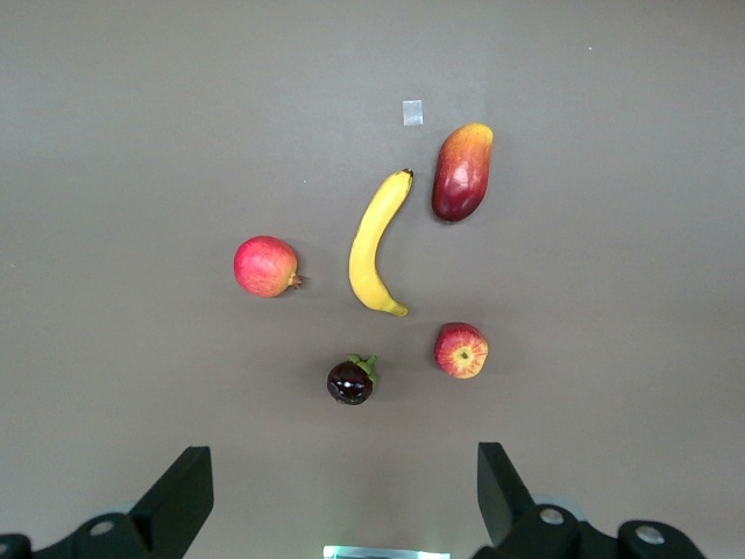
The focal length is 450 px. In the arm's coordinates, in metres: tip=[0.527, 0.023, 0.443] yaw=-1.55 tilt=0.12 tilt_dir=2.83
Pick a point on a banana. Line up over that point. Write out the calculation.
Banana: pixel (368, 285)
Where the gripper would land: (381, 263)
Gap right in the picture ≈ -0.016 m
Gap up in the picture ≈ -0.024 m
Picture right, in the arm's axes = (cos(yaw), sin(yaw)) = (cos(-1.55), sin(-1.55)) = (0.021, -1.000)
Picture up, in the arm's axes = (-sin(yaw), cos(yaw)) = (1.000, 0.021)
Move = gap right × picture right + gap up × picture up = -0.016 × (0.021, -1.000) + (-0.024) × (1.000, 0.021) = (-0.024, 0.015) m
Target = tip + move = (0.527, 0.023) + (-0.024, 0.015) = (0.503, 0.038) m
Length of the move = √((-0.024)² + 0.015²) = 0.028 m
Lined up before moving (within 0.02 m)? 0.028 ≥ 0.02, so no
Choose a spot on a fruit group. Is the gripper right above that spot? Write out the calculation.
Fruit group: pixel (461, 171)
Where the gripper would land: (381, 263)
Gap right in the picture ≈ 0.096 m
Gap up in the picture ≈ 0.115 m
Picture right, in the arm's axes = (cos(yaw), sin(yaw)) = (cos(-1.55), sin(-1.55)) = (0.021, -1.000)
Picture up, in the arm's axes = (-sin(yaw), cos(yaw)) = (1.000, 0.021)
Move = gap right × picture right + gap up × picture up = 0.096 × (0.021, -1.000) + 0.115 × (1.000, 0.021) = (0.117, -0.094) m
Target = tip + move = (0.527, 0.023) + (0.117, -0.094) = (0.644, -0.071) m
Length of the move = √(0.117² + (-0.094)²) = 0.150 m
Lined up (within 0.02 m)? 0.150 ≥ 0.02, so no
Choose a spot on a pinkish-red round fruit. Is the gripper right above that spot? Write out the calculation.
Pinkish-red round fruit: pixel (264, 262)
Where the gripper would land: (381, 263)
Gap right in the picture ≈ -0.140 m
Gap up in the picture ≈ 0.013 m
Picture right, in the arm's axes = (cos(yaw), sin(yaw)) = (cos(-1.55), sin(-1.55)) = (0.021, -1.000)
Picture up, in the arm's axes = (-sin(yaw), cos(yaw)) = (1.000, 0.021)
Move = gap right × picture right + gap up × picture up = -0.140 × (0.021, -1.000) + 0.013 × (1.000, 0.021) = (0.010, 0.140) m
Target = tip + move = (0.527, 0.023) + (0.010, 0.140) = (0.537, 0.163) m
Length of the move = √(0.010² + 0.140²) = 0.140 m
Lined up (within 0.02 m)? 0.140 ≥ 0.02, so no
